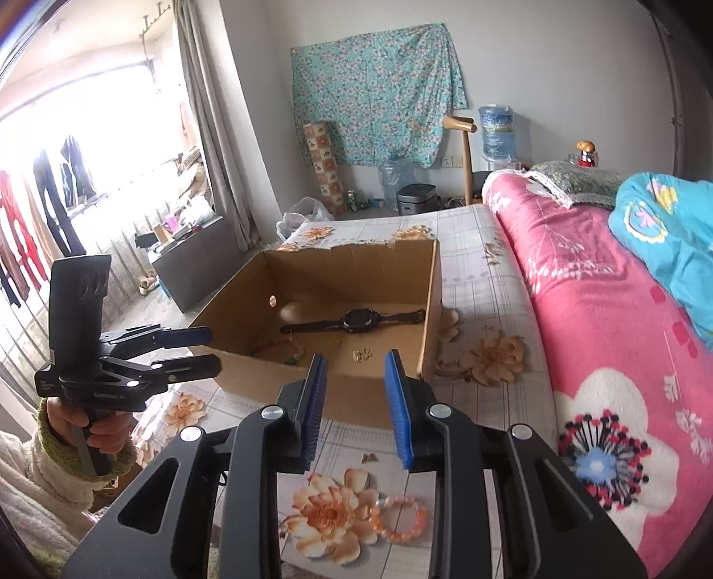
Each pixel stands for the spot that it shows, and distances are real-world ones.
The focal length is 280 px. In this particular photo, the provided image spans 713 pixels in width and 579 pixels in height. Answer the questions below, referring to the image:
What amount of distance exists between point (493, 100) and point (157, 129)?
2993mm

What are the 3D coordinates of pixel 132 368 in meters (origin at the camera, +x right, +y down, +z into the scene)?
(-0.145, 0.048, 0.131)

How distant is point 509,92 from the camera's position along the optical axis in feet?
4.364

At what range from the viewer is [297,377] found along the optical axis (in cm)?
24.0

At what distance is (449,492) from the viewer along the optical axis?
0.156ft

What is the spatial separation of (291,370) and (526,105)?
2.244 metres

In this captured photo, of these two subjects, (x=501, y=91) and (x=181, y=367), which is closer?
(x=181, y=367)

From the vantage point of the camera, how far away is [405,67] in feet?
4.794

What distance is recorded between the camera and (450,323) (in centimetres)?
38.0

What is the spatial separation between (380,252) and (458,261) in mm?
192

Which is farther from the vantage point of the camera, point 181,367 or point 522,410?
point 522,410

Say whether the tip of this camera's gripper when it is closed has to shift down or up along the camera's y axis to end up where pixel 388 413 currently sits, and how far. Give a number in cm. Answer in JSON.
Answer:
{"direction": "down", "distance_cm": 7.7}

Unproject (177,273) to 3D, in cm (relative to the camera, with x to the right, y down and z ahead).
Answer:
(-109.3, -13.1, 144.3)

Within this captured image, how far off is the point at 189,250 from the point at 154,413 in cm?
139.1

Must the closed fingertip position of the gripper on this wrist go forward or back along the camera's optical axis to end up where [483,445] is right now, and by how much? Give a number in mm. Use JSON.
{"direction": "back", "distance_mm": 66}

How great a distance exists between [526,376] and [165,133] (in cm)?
316.7

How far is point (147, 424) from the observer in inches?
12.78

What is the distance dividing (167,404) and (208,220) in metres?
1.571

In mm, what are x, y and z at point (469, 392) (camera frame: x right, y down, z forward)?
(132, 111, 279)

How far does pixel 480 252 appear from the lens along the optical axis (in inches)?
19.21

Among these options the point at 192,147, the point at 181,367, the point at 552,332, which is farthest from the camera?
the point at 192,147

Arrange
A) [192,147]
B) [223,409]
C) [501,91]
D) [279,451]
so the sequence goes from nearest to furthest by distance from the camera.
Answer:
[279,451] < [223,409] < [501,91] < [192,147]

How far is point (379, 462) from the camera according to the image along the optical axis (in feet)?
0.812

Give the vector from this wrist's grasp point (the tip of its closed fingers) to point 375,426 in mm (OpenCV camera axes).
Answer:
(23, 110, 148)

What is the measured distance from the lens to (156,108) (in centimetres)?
167.7

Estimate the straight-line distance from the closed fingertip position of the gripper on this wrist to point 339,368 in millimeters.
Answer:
242

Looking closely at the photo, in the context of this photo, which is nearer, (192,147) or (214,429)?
(214,429)
